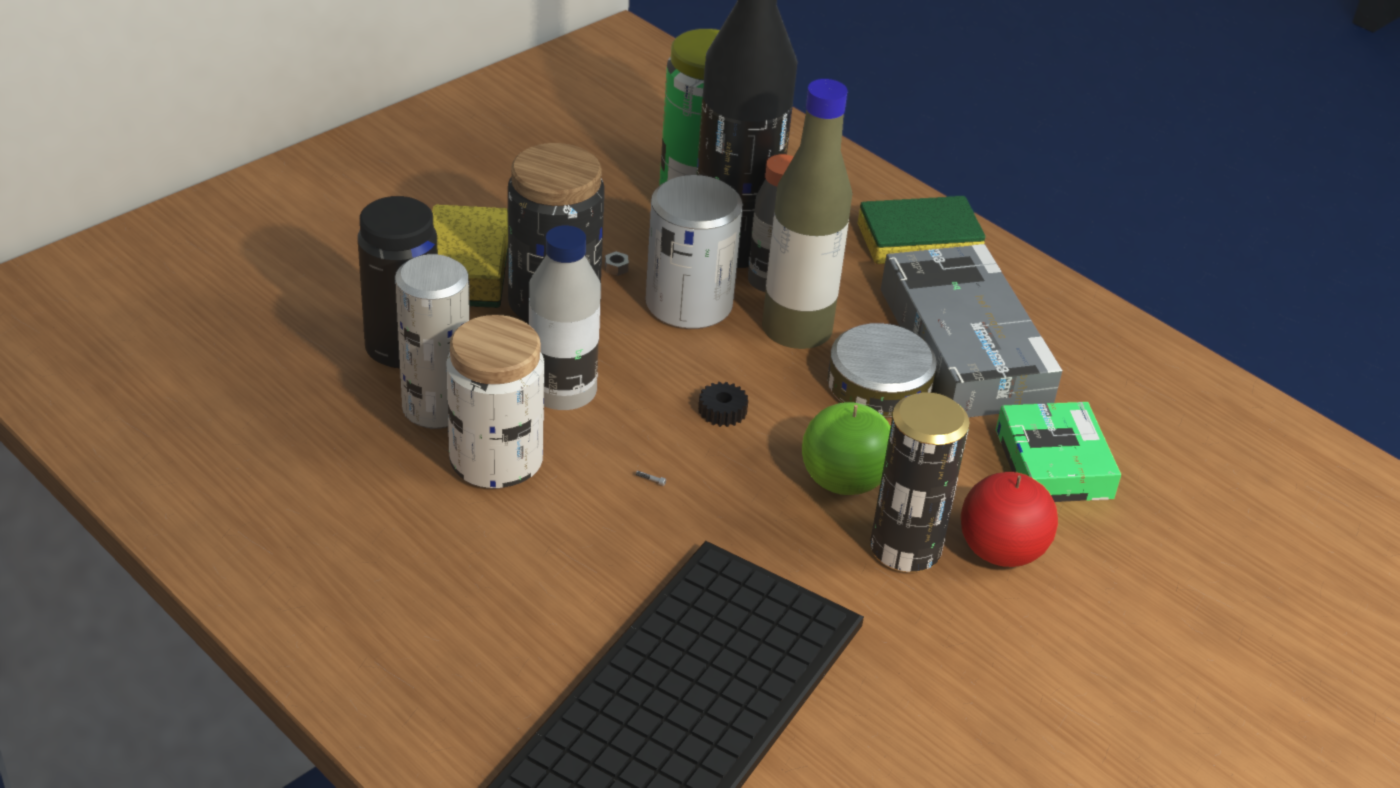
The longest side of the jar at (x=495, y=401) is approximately thirteen centimetres.
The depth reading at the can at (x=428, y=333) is one hundred thirty-five centimetres.
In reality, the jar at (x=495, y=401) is seven centimetres wide.
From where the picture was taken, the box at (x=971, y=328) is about one hundred forty-nine centimetres away.
